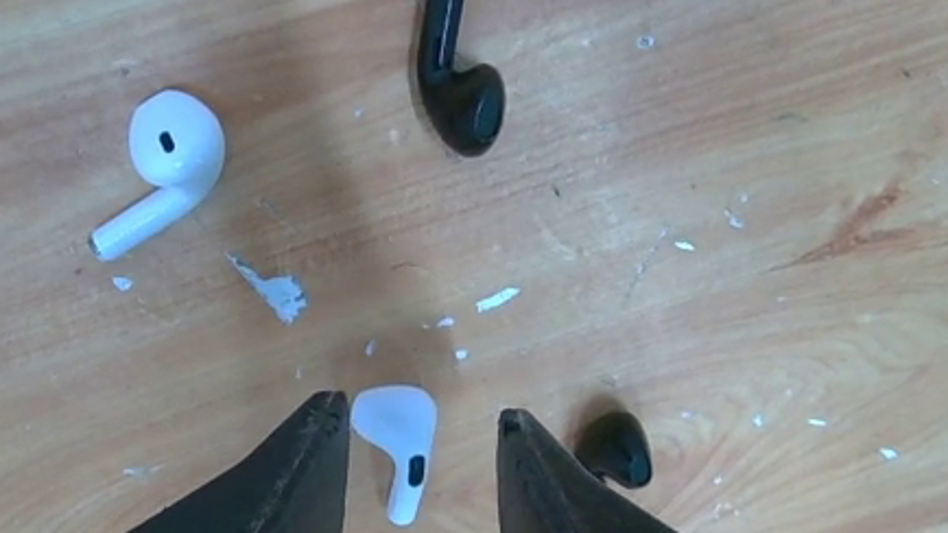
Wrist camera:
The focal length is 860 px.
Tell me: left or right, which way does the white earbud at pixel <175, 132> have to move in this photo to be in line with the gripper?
right
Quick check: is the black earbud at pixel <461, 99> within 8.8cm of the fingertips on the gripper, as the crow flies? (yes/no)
yes
